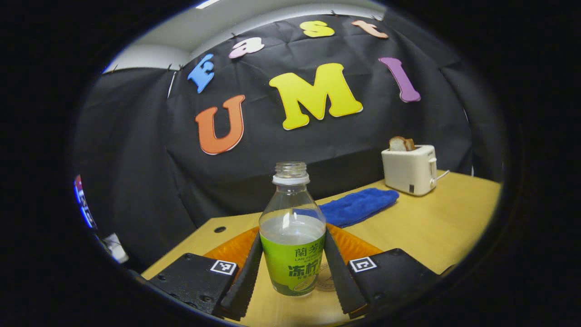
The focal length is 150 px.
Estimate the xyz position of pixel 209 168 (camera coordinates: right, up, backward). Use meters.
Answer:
(-0.367, -0.012, -0.594)

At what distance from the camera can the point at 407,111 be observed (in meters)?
0.455

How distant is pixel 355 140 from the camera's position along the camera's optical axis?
50.6 centimetres

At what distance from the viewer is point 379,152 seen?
1.660 feet

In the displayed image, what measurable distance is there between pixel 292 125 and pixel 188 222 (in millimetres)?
791

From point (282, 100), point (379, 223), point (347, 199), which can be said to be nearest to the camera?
point (379, 223)

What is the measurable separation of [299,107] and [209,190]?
0.584 meters

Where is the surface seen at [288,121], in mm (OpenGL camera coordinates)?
(-8, 192, -528)

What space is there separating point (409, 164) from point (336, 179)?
0.284m

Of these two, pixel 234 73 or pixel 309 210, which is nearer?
pixel 309 210

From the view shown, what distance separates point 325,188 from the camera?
1.808 ft

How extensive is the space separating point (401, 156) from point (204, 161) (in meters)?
0.781

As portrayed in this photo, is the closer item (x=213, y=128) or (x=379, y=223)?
(x=379, y=223)

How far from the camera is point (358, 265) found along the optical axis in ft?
0.187

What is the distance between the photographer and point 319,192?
556mm

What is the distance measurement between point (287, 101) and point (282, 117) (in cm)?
7.8

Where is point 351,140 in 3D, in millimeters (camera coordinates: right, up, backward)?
(232, 114, -509)

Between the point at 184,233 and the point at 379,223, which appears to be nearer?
the point at 379,223

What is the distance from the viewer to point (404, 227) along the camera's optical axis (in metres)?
0.221

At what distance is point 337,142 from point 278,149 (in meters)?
0.224

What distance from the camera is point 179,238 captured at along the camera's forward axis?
20.39 inches

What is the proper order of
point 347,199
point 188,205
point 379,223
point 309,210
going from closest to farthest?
1. point 309,210
2. point 379,223
3. point 347,199
4. point 188,205

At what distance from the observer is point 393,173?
0.417m
